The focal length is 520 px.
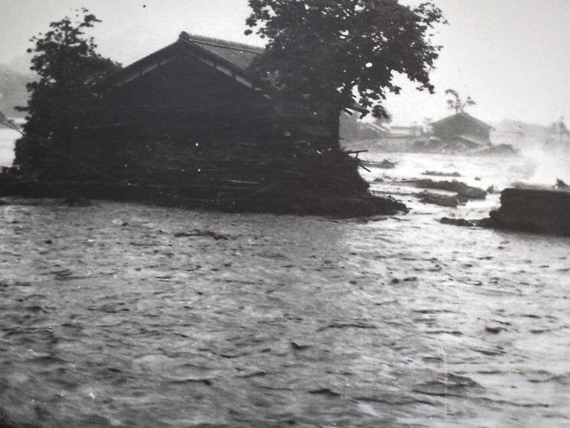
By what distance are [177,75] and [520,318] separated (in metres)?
13.6

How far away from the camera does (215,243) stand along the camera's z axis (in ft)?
26.9

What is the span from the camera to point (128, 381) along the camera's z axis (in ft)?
10.3

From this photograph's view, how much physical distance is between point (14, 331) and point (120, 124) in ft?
38.9

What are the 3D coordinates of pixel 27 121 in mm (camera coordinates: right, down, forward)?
(-7747, -2772, 15500)

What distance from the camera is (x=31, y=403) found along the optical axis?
275cm

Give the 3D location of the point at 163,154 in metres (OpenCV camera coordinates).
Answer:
(-3.33, -1.63, 14.11)

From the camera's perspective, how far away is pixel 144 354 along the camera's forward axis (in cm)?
359

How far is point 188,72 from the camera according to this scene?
52.2 feet

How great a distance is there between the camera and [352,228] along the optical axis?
10727 mm

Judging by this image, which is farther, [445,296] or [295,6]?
[295,6]

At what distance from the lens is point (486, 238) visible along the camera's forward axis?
9.98m

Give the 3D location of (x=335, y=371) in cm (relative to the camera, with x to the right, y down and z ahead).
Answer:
(33, 105, 344)

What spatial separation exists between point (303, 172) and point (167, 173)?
3732mm

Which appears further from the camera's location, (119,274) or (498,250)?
(498,250)

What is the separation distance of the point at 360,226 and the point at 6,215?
7285 millimetres

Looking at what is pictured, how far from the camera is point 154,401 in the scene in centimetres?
288

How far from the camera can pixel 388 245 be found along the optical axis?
878 centimetres

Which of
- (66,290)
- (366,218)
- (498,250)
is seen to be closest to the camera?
(66,290)

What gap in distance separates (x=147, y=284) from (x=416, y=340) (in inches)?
115

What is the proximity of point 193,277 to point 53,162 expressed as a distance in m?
10.3

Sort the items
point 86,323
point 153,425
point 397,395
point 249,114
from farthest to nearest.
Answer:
1. point 249,114
2. point 86,323
3. point 397,395
4. point 153,425

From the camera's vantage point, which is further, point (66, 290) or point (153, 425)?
point (66, 290)
